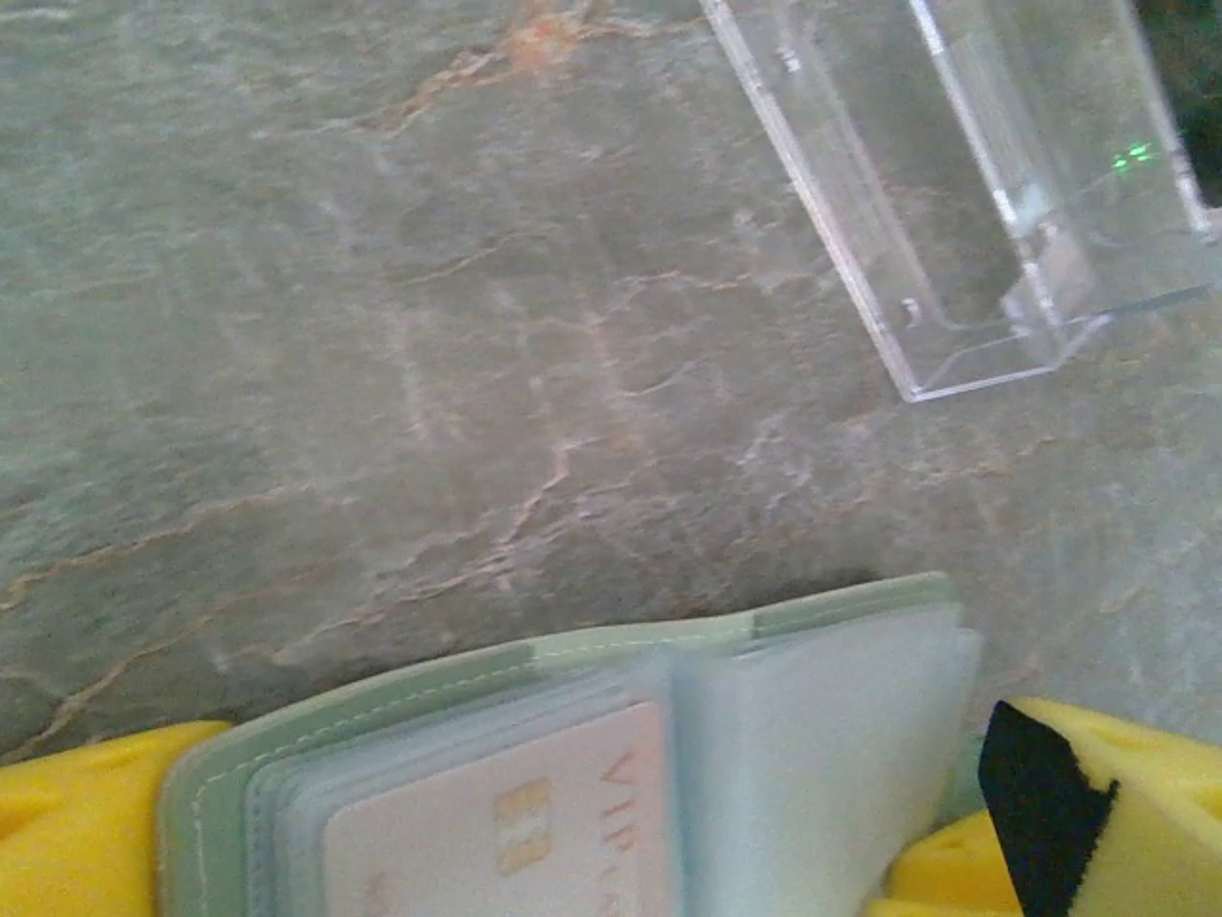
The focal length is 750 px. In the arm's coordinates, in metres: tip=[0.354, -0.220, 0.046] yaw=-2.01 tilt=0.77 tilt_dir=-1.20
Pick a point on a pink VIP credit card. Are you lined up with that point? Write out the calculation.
Pink VIP credit card: pixel (548, 826)
Going straight down, the gripper lands at: (548, 711)
Gap right in the picture ≈ 0.000 m
Gap up in the picture ≈ -0.016 m
Picture right, in the arm's axes = (cos(yaw), sin(yaw)) = (cos(-2.01), sin(-2.01)) = (-0.425, -0.905)
Picture up, in the arm's axes = (-sin(yaw), cos(yaw)) = (0.905, -0.425)
Move = gap right × picture right + gap up × picture up = 0.000 × (-0.425, -0.905) + (-0.016) × (0.905, -0.425) = (-0.014, 0.007) m
Goal = tip + move = (0.354, -0.220) + (-0.014, 0.007) = (0.340, -0.213) m
Distance to move = √((-0.014)² + 0.007²) = 0.016 m
Lined up (within 0.02 m)? 0.016 < 0.02, so yes
